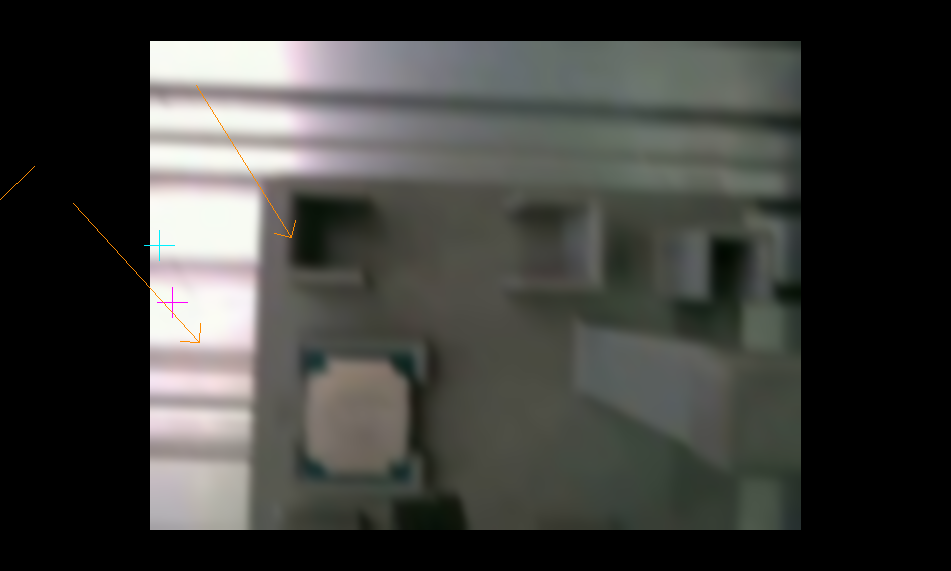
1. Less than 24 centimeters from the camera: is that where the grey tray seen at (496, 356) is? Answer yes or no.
No.
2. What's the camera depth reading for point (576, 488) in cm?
31.2 centimeters.
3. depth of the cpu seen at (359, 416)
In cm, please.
28.2 centimeters.
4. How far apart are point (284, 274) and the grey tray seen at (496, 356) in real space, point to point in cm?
10.3 centimeters.
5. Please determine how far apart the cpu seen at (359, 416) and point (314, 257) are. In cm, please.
7.2 centimeters.
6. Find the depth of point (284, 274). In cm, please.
25.4 centimeters.
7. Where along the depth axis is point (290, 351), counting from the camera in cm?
29.1 centimeters.
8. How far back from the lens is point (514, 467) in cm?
30.8 centimeters.
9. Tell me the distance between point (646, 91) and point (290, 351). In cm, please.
20.2 centimeters.
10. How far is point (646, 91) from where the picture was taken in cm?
32.3 centimeters.
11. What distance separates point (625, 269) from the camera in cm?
31.5 centimeters.
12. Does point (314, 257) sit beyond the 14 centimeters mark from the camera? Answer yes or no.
Yes.
